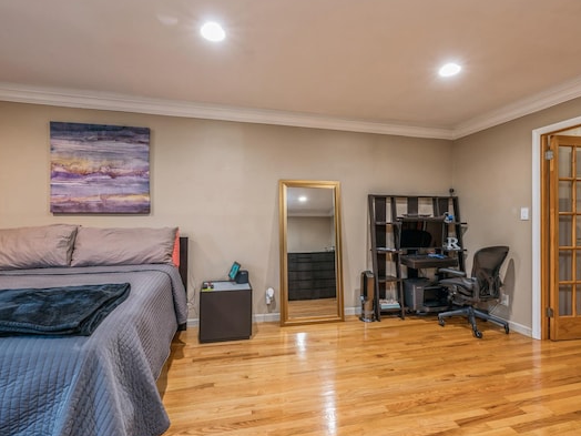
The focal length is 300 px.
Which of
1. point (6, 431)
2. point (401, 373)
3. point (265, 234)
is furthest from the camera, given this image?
point (265, 234)

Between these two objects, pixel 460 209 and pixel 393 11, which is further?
pixel 460 209

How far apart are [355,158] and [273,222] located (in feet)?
4.40

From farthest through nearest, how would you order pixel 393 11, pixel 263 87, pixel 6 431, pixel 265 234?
pixel 265 234, pixel 263 87, pixel 393 11, pixel 6 431

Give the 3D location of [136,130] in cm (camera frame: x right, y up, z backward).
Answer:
(-158, 90, -312)

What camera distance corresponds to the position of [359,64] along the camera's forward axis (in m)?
2.45

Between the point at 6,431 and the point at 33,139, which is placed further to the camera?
the point at 33,139

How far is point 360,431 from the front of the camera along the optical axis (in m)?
1.68

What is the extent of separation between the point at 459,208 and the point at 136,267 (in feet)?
12.8

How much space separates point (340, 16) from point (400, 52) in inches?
25.7

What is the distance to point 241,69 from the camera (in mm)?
2513

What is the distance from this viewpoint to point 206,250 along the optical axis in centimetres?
333

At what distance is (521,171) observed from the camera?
3.20m

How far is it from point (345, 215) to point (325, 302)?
1086 mm

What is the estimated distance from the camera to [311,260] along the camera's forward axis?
3.60 metres

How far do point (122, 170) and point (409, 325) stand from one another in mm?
3501

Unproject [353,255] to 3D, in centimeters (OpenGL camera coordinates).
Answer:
(79, -48, -378)

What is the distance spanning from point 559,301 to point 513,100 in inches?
82.0

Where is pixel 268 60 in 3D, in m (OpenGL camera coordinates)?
(-0.17, 1.23, -2.38)

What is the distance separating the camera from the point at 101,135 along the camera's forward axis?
3030mm

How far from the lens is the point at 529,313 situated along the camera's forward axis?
3.07m

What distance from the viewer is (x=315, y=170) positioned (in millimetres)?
3687

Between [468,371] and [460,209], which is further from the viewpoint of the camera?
[460,209]
